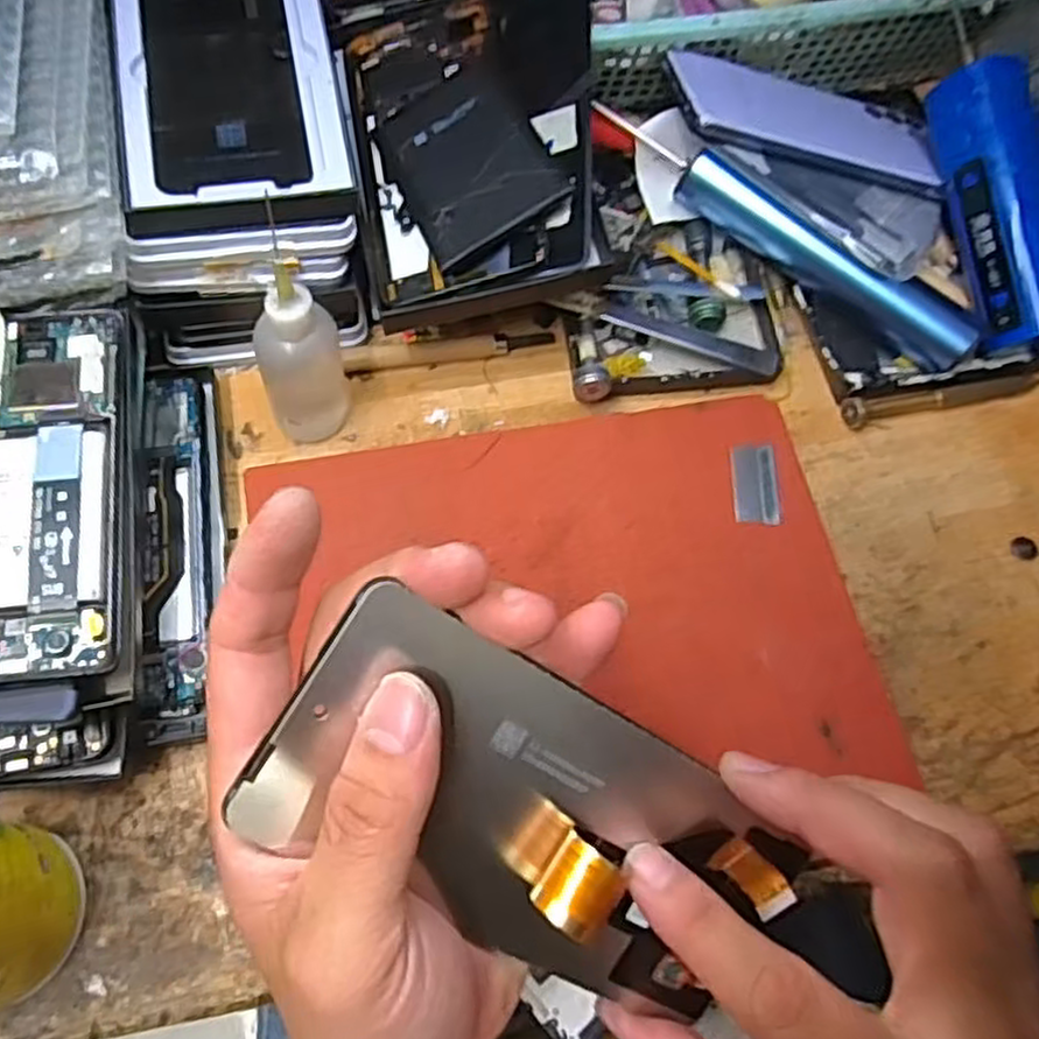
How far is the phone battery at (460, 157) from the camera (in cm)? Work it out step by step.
Edge pixels: (417, 96), (509, 235)
Physical size ~ 7.7 cm
Size in the image = sqrt((509 - 417)**2 + (235 - 96)**2) = 167 px
Focal length ~ 840 px
Depth = focal length * physical size / size in the image = 840 * 7.7 / 167 = 38.7 cm
